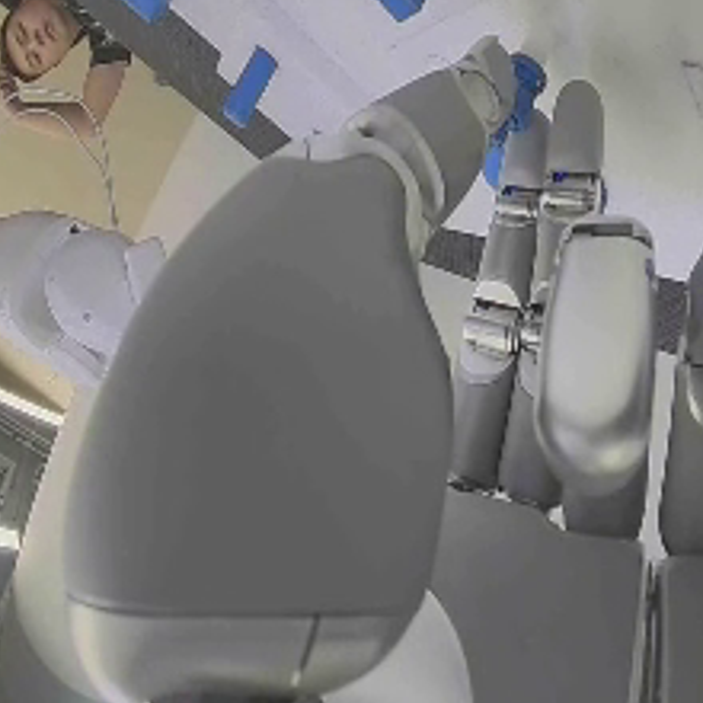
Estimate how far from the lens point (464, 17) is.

122 millimetres

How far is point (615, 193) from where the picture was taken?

151 millimetres

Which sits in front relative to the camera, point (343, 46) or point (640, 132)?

point (640, 132)

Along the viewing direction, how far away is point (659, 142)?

112 millimetres

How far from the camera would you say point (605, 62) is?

99 millimetres

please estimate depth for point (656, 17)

76 millimetres

